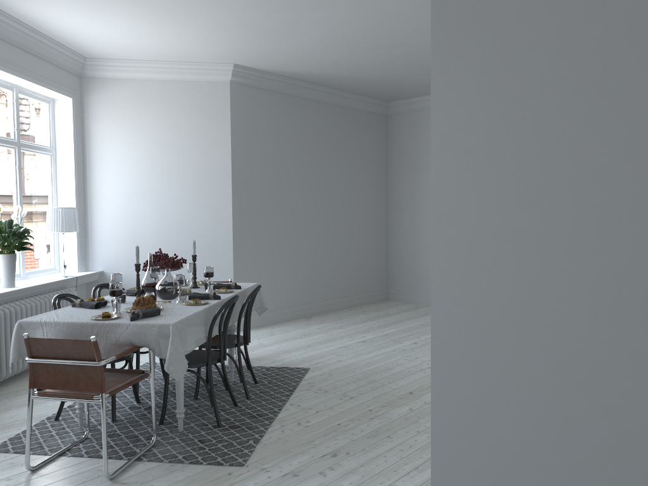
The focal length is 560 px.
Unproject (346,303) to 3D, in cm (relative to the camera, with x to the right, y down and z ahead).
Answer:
(35, 95, 884)

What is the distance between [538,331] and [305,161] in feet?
22.5

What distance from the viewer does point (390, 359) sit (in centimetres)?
576

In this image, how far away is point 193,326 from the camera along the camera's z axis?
3.73 meters

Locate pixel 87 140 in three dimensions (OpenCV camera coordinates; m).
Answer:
(-2.84, -1.23, 6.74)

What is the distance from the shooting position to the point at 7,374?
495 centimetres

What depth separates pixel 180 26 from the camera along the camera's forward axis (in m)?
5.49

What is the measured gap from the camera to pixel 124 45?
6.11 m

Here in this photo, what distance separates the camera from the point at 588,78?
1.30m

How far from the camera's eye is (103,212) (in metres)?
6.81

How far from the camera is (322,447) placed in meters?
3.60

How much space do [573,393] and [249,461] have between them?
2.51 metres

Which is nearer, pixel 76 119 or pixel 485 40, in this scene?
pixel 485 40

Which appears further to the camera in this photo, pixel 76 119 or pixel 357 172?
pixel 357 172

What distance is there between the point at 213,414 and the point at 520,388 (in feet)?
10.5

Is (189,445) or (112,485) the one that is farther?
(189,445)

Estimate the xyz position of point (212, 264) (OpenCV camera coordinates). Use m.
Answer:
(-1.40, 0.27, 7.08)

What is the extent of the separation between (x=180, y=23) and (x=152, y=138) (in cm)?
184

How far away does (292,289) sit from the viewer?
26.1ft

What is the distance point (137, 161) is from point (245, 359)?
3223mm

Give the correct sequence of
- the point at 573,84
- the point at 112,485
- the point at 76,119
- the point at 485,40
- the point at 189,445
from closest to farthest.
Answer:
the point at 573,84, the point at 485,40, the point at 112,485, the point at 189,445, the point at 76,119

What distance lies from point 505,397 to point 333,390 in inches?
135

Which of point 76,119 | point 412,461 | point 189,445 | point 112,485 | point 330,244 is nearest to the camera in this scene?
point 112,485
